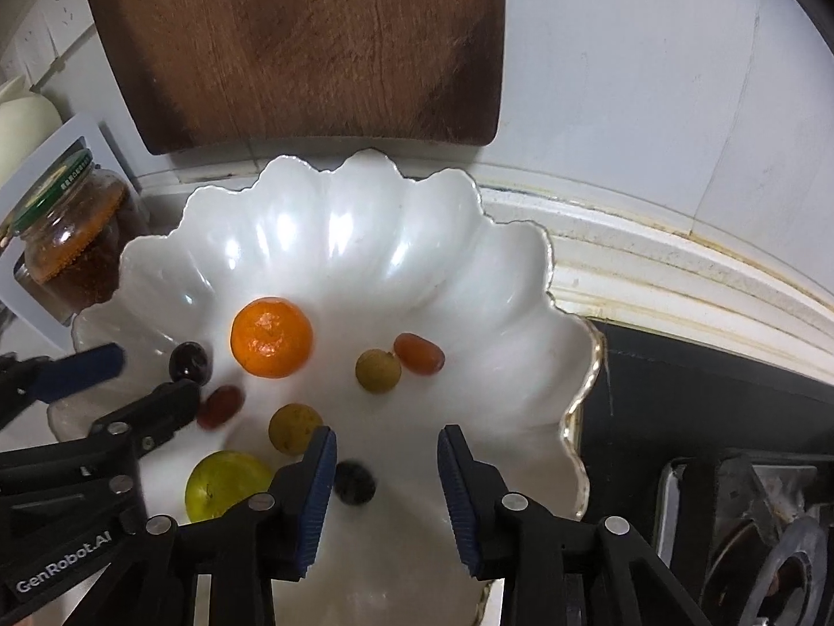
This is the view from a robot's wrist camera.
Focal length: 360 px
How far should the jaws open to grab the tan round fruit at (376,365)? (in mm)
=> 23 mm
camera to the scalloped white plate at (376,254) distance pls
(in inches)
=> 9.0 in
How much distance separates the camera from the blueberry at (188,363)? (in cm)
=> 18.9 cm
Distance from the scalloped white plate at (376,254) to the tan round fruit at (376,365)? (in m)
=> 0.085 m
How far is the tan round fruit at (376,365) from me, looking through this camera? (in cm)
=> 17.9 cm
